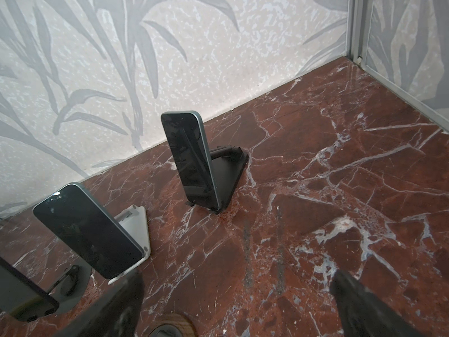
the white stand seen at (140, 226) depth estimate: 35.9 cm
the black stand seen at (229, 173) camera distance: 35.0 cm
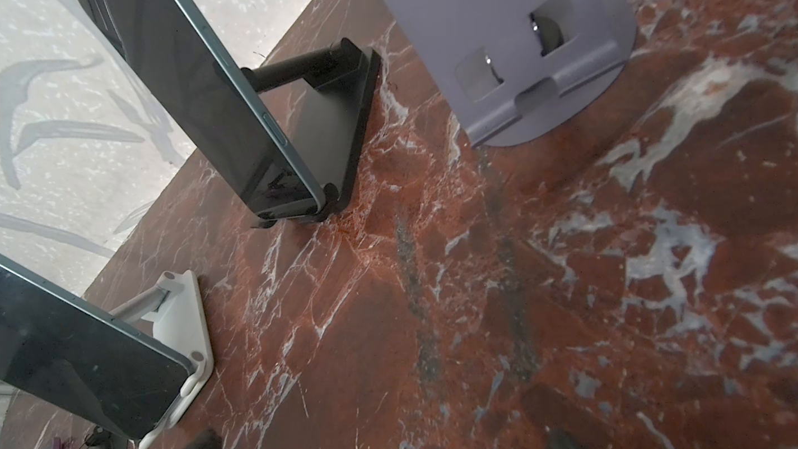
the black stand seen at (337, 125) depth estimate: 25.9 cm
the white phone stand seen at (186, 323) camera distance: 30.4 cm
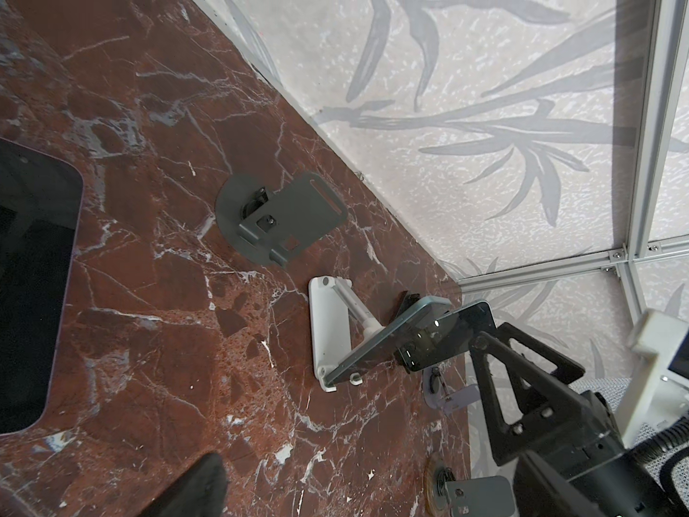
the phone seen at (384, 343) depth estimate: 33.1 cm
the stand seen at (326, 327) camera distance: 38.1 cm
